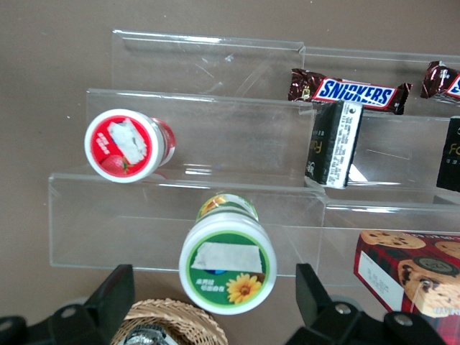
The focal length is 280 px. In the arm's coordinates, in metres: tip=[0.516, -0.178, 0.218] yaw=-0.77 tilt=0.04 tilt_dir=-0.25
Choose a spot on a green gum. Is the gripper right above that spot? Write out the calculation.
Green gum: pixel (227, 259)
Spot straight below the gripper: (215, 268)
Gap right in the image ≈ 0.006 m
Gap up in the image ≈ 0.006 m
Image right, in the arm's axes = (cos(yaw), sin(yaw)) = (cos(-0.77), sin(-0.77)) = (0.718, -0.696)
Image up, in the arm's axes = (-sin(yaw), cos(yaw)) = (0.696, 0.718)
Move = gap right × image right + gap up × image up = 0.006 × (0.718, -0.696) + 0.006 × (0.696, 0.718) = (0.008, 0.000) m
Goal = tip + move = (0.516, -0.178) + (0.008, 0.000) = (0.524, -0.178) m
Distance to move = √(0.008² + 0.000²) = 0.008 m
Lined up (within 0.02 m)? 0.008 < 0.02, so yes
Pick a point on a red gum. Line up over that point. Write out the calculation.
Red gum: pixel (126, 144)
Spot straight below the gripper: (215, 268)
Gap right in the image ≈ -0.065 m
Gap up in the image ≈ 0.070 m
Image right, in the arm's axes = (cos(yaw), sin(yaw)) = (cos(-0.77), sin(-0.77)) = (0.718, -0.696)
Image up, in the arm's axes = (-sin(yaw), cos(yaw)) = (0.696, 0.718)
Move = gap right × image right + gap up × image up = -0.065 × (0.718, -0.696) + 0.070 × (0.696, 0.718) = (0.002, 0.096) m
Goal = tip + move = (0.516, -0.178) + (0.002, 0.096) = (0.518, -0.082) m
Distance to move = √(0.002² + 0.096²) = 0.096 m
Already lined up (within 0.02 m)? 0.096 ≥ 0.02, so no
